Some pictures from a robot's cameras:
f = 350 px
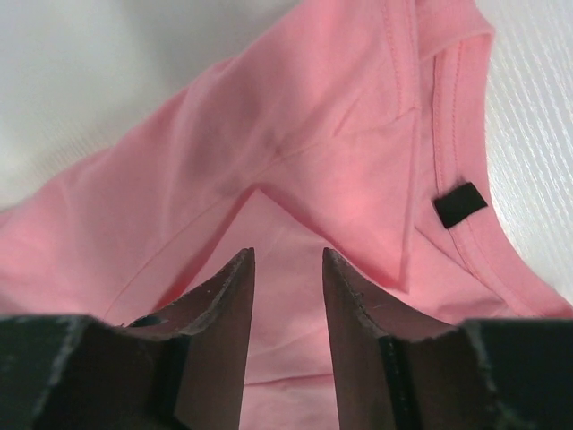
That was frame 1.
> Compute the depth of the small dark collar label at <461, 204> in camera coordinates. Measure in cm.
16.8 cm
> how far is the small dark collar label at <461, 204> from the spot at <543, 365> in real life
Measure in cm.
15.1 cm
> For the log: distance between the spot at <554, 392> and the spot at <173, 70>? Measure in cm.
17.9 cm
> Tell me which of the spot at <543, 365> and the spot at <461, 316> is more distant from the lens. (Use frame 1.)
The spot at <461, 316>
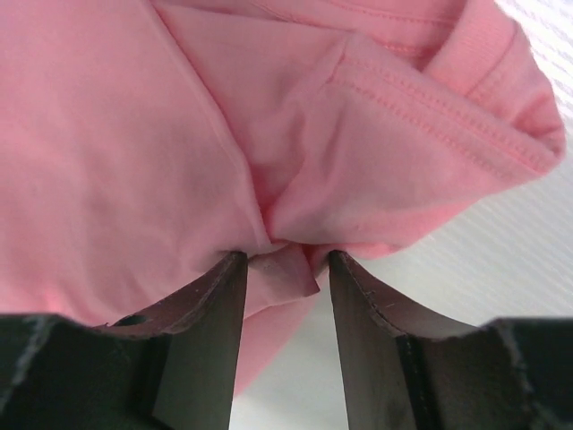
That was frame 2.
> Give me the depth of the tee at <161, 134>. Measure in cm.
13.5 cm
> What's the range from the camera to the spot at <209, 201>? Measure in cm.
14.2 cm
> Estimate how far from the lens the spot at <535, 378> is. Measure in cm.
3.0 cm
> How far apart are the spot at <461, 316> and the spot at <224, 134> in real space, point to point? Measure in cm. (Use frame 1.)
15.4 cm
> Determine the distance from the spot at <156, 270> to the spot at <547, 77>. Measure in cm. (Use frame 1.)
21.0 cm
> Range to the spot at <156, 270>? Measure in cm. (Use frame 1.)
19.2 cm
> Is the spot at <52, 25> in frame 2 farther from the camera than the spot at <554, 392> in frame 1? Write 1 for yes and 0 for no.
1
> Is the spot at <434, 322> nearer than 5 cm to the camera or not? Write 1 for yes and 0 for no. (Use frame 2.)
0
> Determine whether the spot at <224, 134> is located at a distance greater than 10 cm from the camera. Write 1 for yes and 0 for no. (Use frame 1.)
1
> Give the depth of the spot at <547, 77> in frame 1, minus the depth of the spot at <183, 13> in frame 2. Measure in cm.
3.7 cm
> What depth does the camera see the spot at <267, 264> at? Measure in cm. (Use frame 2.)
15.0 cm
